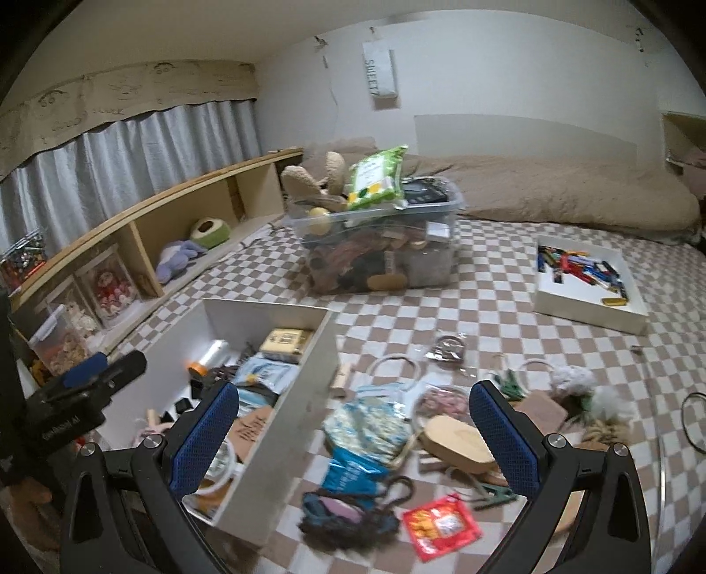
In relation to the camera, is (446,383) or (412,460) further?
(446,383)

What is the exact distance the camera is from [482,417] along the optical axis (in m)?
0.092

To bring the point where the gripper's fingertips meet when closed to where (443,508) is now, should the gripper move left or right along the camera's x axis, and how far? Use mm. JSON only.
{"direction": "right", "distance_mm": 90}

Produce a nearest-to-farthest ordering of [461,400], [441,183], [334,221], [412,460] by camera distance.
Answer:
[412,460], [461,400], [334,221], [441,183]

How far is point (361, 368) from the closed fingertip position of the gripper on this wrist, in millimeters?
300

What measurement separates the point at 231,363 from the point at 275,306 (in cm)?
15.5

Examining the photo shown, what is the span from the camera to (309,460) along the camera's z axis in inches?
11.64

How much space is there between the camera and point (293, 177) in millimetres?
511

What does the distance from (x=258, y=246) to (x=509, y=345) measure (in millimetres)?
841

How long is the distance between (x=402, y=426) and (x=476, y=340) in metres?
0.210

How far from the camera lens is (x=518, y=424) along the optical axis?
7.1 centimetres

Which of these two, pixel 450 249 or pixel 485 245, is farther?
pixel 485 245

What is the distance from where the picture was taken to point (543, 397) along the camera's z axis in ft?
0.908

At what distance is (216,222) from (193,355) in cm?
68.6

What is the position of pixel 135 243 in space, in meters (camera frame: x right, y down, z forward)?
(-0.611, -0.167, 0.561)

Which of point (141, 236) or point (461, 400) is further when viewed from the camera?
point (141, 236)

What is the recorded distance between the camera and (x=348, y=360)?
441 millimetres

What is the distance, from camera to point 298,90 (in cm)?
108.6

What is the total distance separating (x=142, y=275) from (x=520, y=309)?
972mm

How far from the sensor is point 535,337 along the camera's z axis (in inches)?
15.61

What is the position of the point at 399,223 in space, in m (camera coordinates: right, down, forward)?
(0.086, -0.158, 0.517)

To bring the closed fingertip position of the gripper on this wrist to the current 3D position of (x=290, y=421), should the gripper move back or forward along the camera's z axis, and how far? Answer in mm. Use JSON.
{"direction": "forward", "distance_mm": 134}

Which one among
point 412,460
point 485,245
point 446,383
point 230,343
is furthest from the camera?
point 485,245

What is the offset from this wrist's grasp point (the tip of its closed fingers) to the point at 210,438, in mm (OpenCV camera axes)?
(-53, 12, -50)

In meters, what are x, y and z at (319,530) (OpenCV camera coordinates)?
(-0.033, 0.209, 0.186)

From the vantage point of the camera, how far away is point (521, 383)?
32.9 centimetres

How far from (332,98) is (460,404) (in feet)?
4.588
